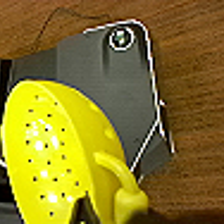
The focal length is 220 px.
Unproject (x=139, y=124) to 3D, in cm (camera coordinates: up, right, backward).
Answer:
(-2.6, 5.2, -43.9)

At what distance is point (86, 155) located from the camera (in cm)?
12.7

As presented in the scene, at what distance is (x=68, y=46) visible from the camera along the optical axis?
53.6 centimetres

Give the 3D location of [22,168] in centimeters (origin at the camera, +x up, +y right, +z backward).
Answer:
(-5.3, -8.3, -19.1)

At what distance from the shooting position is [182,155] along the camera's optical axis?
596 millimetres

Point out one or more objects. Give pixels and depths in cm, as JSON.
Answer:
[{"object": "yellow perforated bowl", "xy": [58, 155], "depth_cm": 19.2}]

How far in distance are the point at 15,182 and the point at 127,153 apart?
0.269m

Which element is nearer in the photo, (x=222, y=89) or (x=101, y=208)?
(x=101, y=208)

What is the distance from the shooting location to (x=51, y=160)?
0.194 metres

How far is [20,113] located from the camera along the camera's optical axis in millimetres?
187

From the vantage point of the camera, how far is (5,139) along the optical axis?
189 mm

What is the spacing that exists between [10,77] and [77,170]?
54.7 centimetres

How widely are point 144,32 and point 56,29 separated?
45.4cm

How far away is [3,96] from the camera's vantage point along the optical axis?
0.586 m

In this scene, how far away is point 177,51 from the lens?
65.3cm

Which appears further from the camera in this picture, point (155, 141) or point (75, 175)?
point (155, 141)

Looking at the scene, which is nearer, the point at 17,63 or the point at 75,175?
the point at 75,175

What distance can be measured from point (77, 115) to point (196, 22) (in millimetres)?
645
